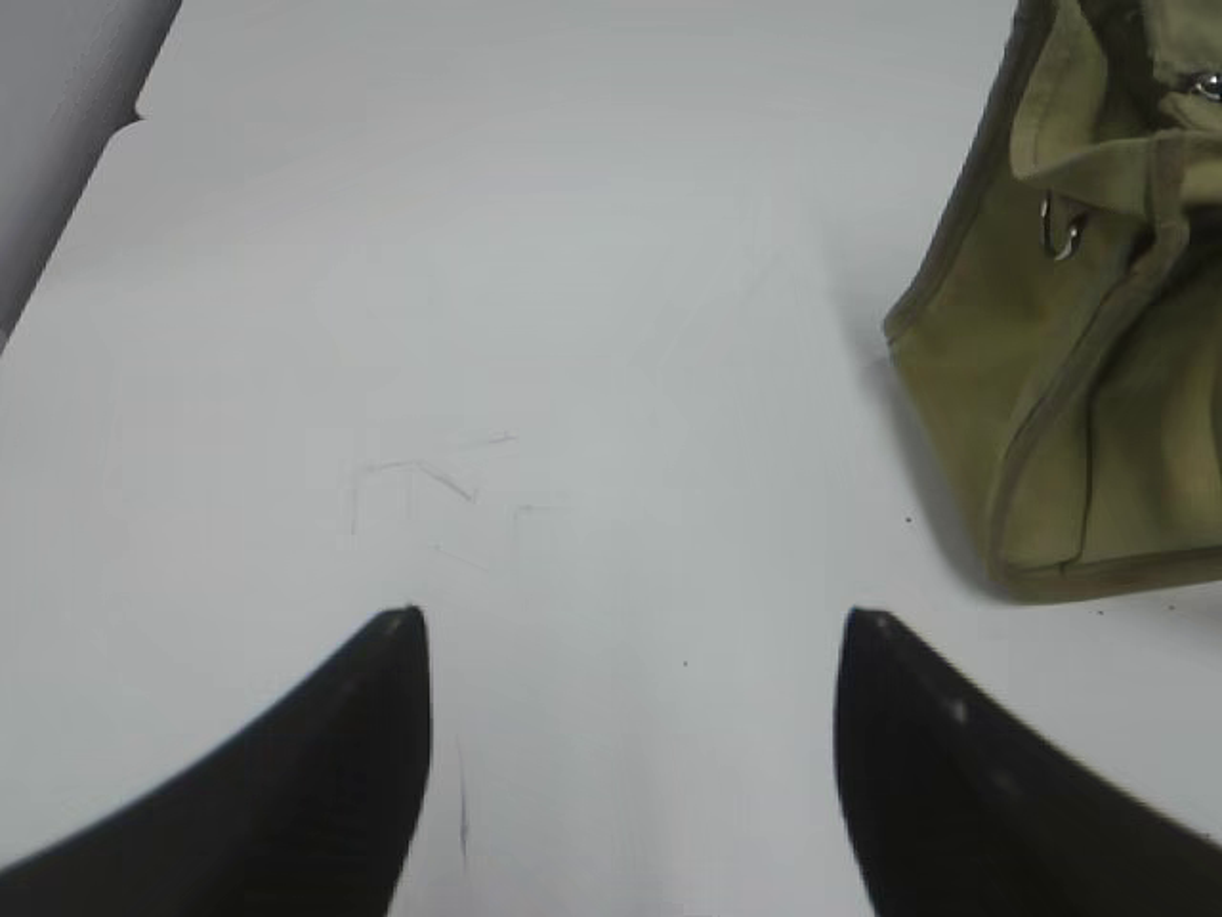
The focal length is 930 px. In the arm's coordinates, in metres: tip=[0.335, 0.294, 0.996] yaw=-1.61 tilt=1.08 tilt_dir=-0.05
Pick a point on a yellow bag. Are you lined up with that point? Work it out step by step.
Yellow bag: at (1070, 383)
Going straight down, the gripper lands: below the picture
Offset right in the picture ≈ 0.131 m
Offset up in the picture ≈ 0.138 m
Picture right, in the arm's axes = (cos(yaw), sin(yaw)) = (cos(-1.61), sin(-1.61)) = (-0.039, -0.999)
Picture up, in the arm's axes = (-sin(yaw), cos(yaw)) = (0.999, -0.039)
Move = offset right × picture right + offset up × picture up = 0.131 × (-0.039, -0.999) + 0.138 × (0.999, -0.039) = (0.133, -0.136) m
New position = tip + move = (0.335, 0.294) + (0.133, -0.136) = (0.468, 0.158) m
Length of the move = √(0.133² + (-0.136)²) = 0.190 m
Lined up (within 0.02 m)? 0.190 ≥ 0.02, so no
